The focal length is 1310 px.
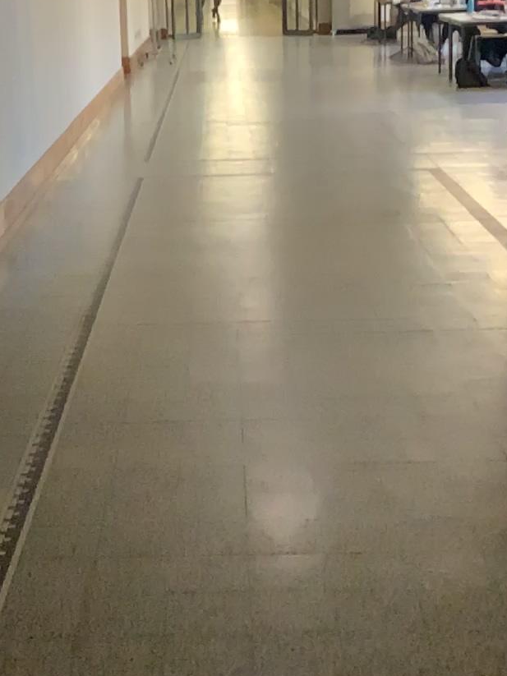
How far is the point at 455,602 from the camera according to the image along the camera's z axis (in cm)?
319

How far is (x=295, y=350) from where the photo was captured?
5.02 m

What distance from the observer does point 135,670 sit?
290 cm

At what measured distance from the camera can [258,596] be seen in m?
3.22

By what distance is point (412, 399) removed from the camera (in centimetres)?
453

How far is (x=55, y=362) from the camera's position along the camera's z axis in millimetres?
4921

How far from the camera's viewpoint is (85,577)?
332 cm
